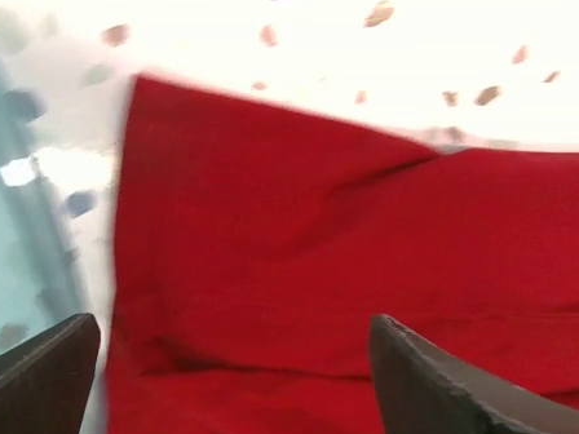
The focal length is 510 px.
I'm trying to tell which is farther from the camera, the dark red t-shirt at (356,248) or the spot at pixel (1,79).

the dark red t-shirt at (356,248)

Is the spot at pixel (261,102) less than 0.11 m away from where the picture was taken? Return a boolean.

false

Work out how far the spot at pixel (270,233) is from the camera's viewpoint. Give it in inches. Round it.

10 in

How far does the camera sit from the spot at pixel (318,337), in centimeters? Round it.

28 cm

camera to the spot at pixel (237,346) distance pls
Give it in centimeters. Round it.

27 cm

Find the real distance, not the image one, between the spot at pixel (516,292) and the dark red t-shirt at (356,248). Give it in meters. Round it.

0.10 m

